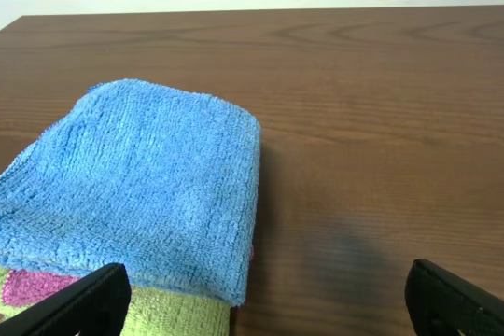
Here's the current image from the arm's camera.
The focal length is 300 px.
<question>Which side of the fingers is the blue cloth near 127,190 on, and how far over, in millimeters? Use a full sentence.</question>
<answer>The TCP must translate sideways to align with the blue cloth near 127,190, by 73 mm to the left.</answer>
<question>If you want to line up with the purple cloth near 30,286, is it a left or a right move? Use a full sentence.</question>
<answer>With the gripper as reference, the purple cloth near 30,286 sits to the left.</answer>
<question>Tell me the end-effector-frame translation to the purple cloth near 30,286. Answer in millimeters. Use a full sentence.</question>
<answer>The TCP reaches the purple cloth near 30,286 after a tool-frame translation of 126 mm to the left, 58 mm down and 48 mm forward.</answer>
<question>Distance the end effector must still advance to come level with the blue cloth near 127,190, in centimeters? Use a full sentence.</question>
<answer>In the gripper's forward direction, the gap from the tips to the blue cloth near 127,190 measures 7.3 cm.</answer>
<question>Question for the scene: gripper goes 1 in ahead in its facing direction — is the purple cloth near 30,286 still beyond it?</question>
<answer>yes</answer>
